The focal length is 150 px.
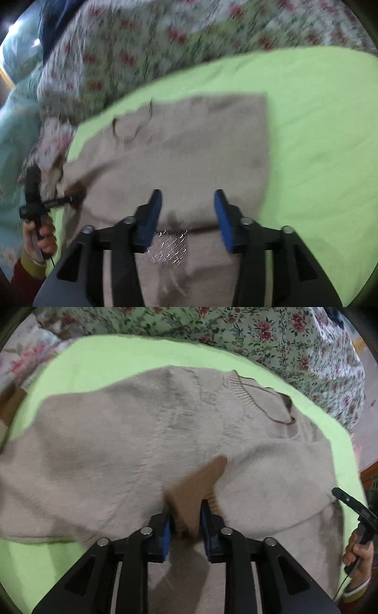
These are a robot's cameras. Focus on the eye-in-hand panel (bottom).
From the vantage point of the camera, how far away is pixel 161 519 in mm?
92

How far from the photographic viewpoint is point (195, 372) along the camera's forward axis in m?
0.163

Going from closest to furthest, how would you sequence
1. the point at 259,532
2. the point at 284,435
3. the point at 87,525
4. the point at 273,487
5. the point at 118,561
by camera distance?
1. the point at 118,561
2. the point at 87,525
3. the point at 259,532
4. the point at 273,487
5. the point at 284,435

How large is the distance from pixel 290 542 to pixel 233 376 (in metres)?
0.262

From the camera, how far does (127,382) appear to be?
5.48 inches

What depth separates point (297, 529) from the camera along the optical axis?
0.520ft

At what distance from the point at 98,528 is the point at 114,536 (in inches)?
0.64

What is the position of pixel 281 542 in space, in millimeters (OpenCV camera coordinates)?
(123, 102, 143)

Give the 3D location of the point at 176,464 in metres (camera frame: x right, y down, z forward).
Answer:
(-0.010, 0.000, 0.136)

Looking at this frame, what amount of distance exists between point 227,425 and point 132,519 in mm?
144

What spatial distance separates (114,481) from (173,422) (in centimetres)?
8.2

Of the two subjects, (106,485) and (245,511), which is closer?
(106,485)

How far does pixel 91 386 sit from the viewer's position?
0.135m

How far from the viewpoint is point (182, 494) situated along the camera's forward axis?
0.379ft

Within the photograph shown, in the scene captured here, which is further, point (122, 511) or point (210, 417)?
point (210, 417)

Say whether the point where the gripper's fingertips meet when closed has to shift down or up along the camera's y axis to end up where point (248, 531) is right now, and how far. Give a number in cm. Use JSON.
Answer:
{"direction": "down", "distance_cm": 3.6}

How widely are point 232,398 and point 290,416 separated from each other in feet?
0.457

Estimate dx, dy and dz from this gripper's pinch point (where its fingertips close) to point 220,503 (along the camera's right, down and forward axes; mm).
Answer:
(32, 3, 7)

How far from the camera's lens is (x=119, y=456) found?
0.119m

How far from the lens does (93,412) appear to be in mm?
119

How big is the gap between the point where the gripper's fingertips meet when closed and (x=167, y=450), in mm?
51

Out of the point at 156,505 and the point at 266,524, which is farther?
the point at 266,524

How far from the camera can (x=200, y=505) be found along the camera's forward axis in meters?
0.117

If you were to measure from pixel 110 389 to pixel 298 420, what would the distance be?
326 millimetres

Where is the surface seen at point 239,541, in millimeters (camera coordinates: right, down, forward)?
(28, 41, 68)

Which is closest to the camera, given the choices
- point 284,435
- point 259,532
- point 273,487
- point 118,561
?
point 118,561

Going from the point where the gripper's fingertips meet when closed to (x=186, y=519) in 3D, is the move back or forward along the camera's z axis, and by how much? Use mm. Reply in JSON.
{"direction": "back", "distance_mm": 25}
